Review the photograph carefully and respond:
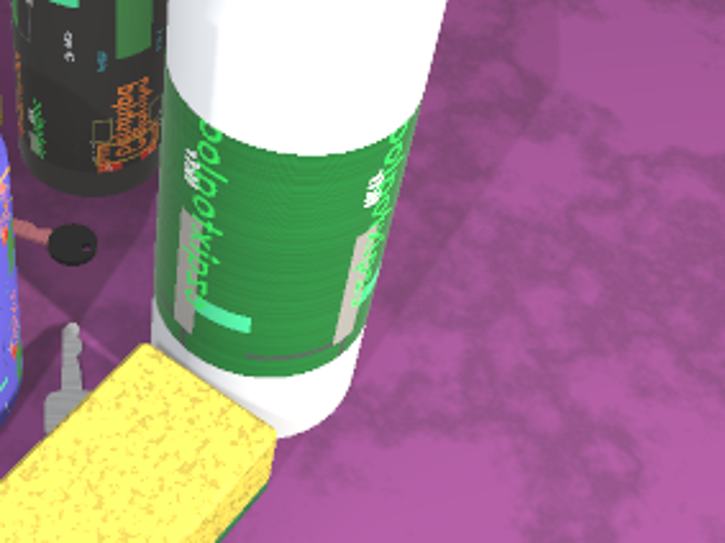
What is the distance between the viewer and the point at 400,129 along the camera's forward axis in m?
0.398

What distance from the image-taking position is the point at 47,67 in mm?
507

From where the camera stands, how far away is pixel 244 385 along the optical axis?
47.4 centimetres

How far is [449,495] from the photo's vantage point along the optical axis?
0.499 m

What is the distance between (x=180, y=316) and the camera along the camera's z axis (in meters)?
0.462
